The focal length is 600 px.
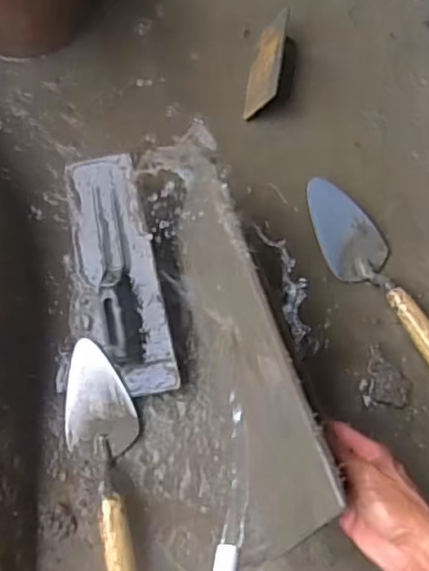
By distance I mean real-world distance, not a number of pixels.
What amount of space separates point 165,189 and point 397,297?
0.308 m

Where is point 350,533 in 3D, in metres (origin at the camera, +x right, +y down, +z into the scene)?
(0.123, 0.223, 0.551)

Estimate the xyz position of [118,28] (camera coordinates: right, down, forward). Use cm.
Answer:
(-15.2, -41.0, 93.4)

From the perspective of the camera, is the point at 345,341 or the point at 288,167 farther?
the point at 288,167

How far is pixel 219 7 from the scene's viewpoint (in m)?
0.966

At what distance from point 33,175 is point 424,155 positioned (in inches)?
21.81

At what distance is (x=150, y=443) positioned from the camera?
72.2 cm

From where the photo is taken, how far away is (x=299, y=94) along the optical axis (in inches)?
34.53

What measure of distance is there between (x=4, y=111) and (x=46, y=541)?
0.599 m

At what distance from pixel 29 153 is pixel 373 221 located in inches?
19.64

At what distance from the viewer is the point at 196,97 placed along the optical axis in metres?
0.895

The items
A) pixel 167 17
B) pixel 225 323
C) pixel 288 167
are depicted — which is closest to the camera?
pixel 225 323

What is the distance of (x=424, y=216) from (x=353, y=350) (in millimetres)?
215

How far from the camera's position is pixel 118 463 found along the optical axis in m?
0.708

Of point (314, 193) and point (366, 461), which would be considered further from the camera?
point (314, 193)

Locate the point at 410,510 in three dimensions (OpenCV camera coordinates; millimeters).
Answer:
(159, 182, 492)

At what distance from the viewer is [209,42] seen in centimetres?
93.2

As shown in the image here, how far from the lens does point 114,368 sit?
2.368ft

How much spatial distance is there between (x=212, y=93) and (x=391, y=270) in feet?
1.237

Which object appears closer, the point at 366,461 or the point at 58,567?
the point at 366,461

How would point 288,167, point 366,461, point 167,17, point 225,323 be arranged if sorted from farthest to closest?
1. point 167,17
2. point 288,167
3. point 225,323
4. point 366,461

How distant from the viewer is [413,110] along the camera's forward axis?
33.65 inches

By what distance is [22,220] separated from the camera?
0.800 metres
